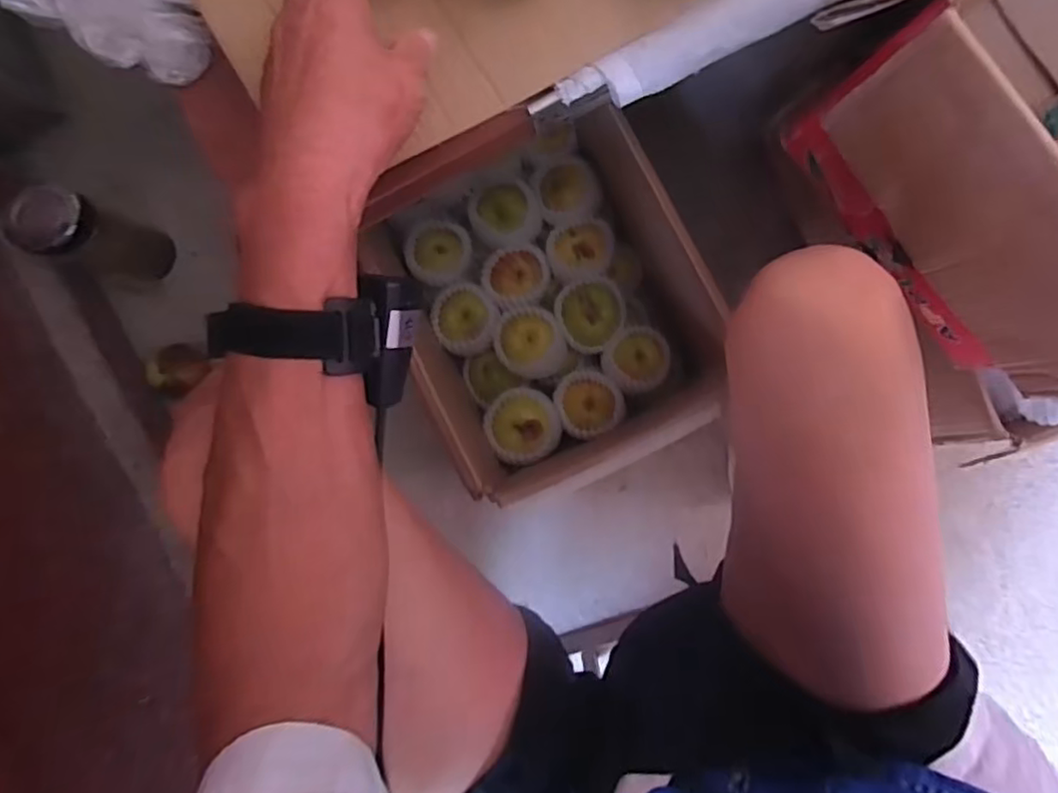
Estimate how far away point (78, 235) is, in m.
0.71
